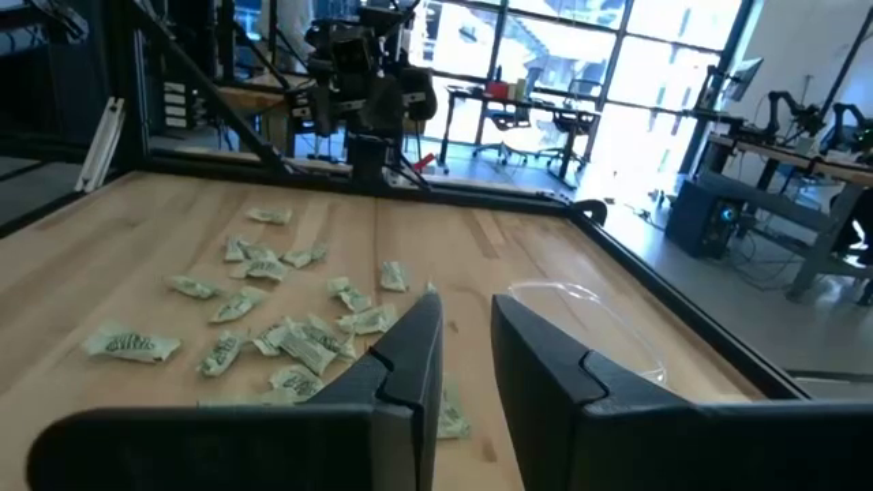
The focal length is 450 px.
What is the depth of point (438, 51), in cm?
444.3
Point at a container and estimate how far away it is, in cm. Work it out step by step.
Position in the image: (562, 302)
Edges: (531, 281), (666, 371)
Span in pixels = √((666 − 531)² + (371 − 281)²) = 162 px
Physical span ≈ 17.5 cm
Distance = focal length × physical span / span in pixels = 450 × 17.5 / 162 = 48.6 cm
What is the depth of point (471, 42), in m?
4.439
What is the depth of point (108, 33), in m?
0.603
